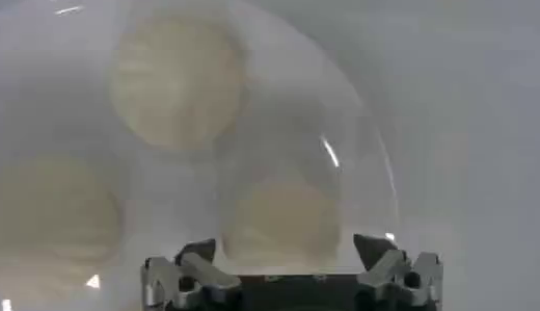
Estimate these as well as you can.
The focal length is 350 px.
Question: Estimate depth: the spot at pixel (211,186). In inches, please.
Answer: 9.3in

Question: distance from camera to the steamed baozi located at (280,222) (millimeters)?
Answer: 243mm

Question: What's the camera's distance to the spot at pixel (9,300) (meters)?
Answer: 0.202m

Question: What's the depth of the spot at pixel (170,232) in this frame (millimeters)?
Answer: 229mm

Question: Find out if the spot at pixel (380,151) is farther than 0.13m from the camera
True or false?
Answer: True

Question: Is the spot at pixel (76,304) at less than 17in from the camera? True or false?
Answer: True

